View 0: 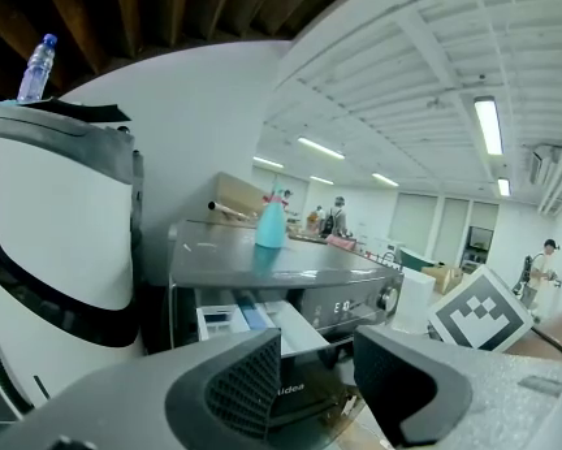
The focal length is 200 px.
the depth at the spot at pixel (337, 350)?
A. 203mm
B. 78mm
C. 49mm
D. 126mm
A
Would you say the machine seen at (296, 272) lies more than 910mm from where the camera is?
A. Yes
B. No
B
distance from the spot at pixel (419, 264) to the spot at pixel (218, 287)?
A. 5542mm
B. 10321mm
A
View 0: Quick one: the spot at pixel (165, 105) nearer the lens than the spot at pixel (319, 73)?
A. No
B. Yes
B
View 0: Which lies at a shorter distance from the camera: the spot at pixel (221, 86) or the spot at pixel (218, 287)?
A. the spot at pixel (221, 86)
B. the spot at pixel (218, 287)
B
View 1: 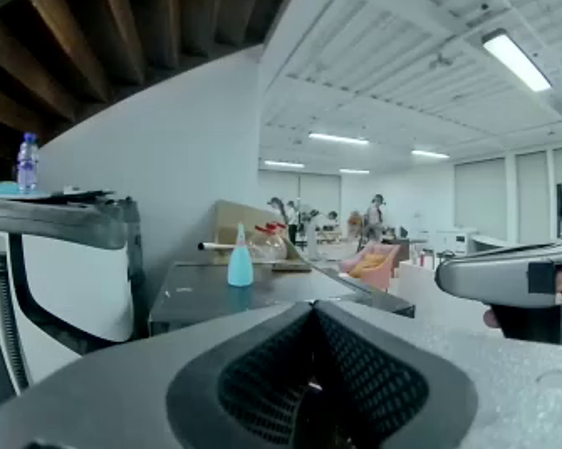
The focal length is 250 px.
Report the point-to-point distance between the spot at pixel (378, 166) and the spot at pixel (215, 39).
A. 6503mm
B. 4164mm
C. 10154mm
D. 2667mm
B
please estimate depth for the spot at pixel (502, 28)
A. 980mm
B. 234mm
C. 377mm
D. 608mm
A
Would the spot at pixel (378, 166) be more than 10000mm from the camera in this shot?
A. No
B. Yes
A
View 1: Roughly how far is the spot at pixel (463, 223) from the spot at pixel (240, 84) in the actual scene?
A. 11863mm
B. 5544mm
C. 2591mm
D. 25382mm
B
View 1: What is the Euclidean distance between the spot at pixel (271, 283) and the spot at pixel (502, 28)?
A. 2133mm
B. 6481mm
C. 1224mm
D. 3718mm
A
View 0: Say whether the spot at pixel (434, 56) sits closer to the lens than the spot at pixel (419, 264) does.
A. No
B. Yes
B
